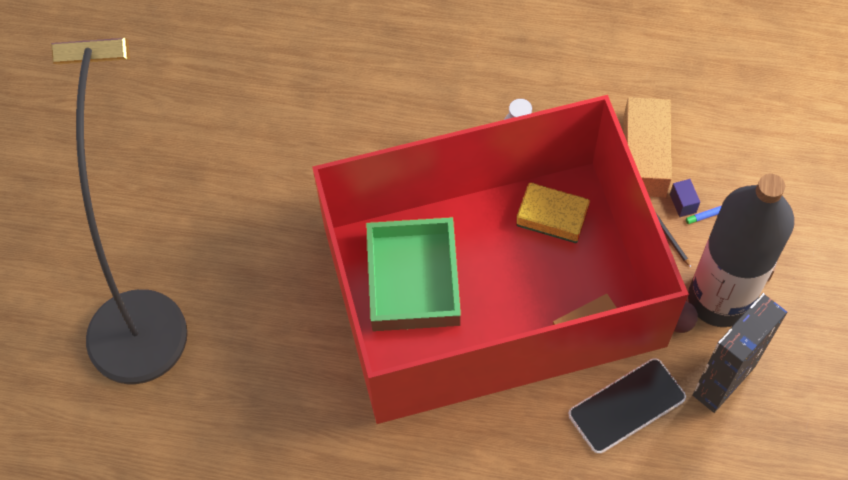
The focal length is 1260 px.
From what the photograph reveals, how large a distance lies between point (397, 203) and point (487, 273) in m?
0.159

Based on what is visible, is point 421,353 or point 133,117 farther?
point 133,117

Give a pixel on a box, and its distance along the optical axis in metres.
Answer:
(650, 141), 1.757 metres

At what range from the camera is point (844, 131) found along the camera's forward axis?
1820 millimetres

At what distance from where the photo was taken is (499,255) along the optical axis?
1739 millimetres

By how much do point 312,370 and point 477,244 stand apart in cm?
28.9

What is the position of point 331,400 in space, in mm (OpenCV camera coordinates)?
(-122, 211, 1652)

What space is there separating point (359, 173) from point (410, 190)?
103mm

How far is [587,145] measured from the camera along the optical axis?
5.744ft

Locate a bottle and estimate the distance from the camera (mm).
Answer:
(741, 251), 1493 mm

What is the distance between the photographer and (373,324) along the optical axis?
5.481 ft

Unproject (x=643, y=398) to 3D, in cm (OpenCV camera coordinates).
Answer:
(28.5, 20.6, 163.5)

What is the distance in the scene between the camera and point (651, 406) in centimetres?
162.9

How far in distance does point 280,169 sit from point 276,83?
5.87 inches

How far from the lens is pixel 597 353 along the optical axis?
5.325 ft

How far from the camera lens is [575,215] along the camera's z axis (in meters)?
1.730

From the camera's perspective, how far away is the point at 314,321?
170.3cm

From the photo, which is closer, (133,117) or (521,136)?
(521,136)
